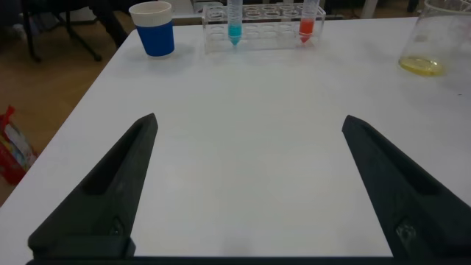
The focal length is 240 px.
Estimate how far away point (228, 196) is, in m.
0.26
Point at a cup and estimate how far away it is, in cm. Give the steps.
Location: (151, 13)
Edges: (137, 31), (172, 28)
Span in pixels = √((172 - 137)² + (31 - 28)²) = 35 px
Physical span ≈ 6.4 cm
Distance from the camera = focal length × physical span / span in pixels = 240 × 6.4 / 35 = 43.9 cm
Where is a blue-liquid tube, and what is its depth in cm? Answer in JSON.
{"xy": [232, 25], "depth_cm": 47.2}
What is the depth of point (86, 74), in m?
1.89
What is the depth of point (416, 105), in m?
0.36
